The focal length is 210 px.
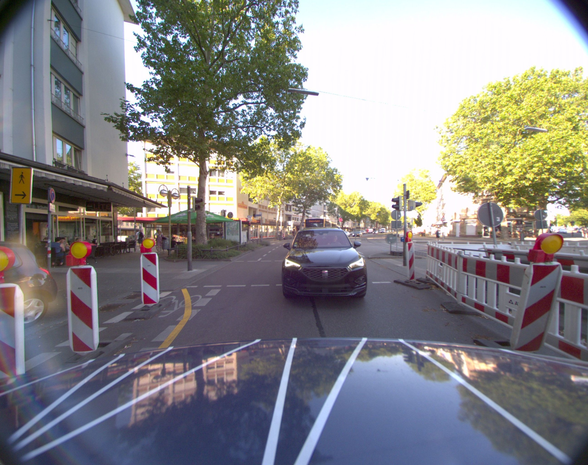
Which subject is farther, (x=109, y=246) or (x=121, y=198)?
(x=109, y=246)

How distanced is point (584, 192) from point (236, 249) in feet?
162

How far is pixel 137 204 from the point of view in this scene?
14.7m

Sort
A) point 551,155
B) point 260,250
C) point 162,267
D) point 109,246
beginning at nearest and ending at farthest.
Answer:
point 162,267 < point 109,246 < point 260,250 < point 551,155

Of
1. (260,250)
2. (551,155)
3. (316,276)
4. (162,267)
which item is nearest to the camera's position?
(316,276)

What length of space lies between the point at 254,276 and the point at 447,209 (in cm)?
6111

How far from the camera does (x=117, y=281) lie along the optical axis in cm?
714

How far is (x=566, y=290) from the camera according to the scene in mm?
1978

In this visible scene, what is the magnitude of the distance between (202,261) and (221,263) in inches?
45.1

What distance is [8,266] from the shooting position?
3.29 metres

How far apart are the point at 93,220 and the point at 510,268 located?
66.0ft

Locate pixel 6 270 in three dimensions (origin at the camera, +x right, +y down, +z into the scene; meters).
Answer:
(-4.64, 0.56, 3.31)

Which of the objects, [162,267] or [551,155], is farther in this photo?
[551,155]

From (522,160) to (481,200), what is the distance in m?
18.0

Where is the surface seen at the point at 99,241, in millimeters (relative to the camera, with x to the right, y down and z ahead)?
(-13231, 485, 13923)

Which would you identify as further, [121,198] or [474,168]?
[474,168]

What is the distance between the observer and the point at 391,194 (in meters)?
62.0

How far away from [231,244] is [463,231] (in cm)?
4725

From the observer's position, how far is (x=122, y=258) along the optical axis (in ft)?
42.8

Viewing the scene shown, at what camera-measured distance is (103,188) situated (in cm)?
890

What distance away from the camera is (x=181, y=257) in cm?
1087

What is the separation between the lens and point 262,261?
37.2 feet

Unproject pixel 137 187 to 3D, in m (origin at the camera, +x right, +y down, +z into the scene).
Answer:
(-34.67, -10.44, 45.28)
